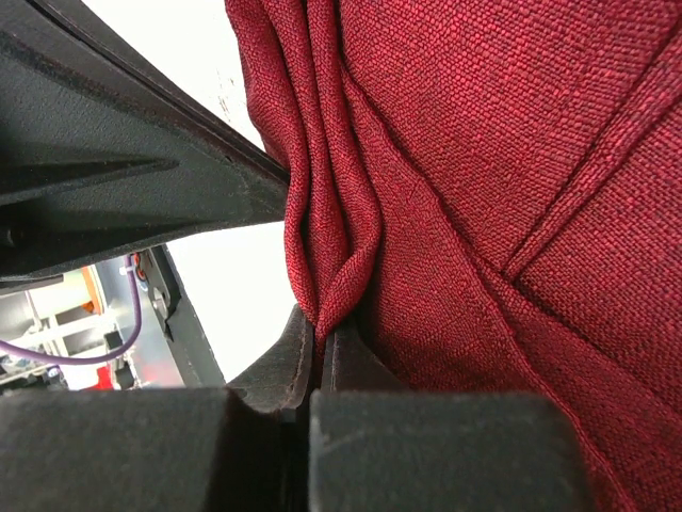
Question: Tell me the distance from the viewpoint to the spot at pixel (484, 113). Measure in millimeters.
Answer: 89 millimeters.

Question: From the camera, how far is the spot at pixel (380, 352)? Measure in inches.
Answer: 5.0 inches.

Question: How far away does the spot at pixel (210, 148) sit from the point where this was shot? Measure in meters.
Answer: 0.110 meters.

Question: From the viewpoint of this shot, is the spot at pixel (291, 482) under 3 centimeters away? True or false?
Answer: False.

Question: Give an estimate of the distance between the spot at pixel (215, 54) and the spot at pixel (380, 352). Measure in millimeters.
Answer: 143 millimeters.

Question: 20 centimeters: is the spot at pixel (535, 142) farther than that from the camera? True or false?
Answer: False.

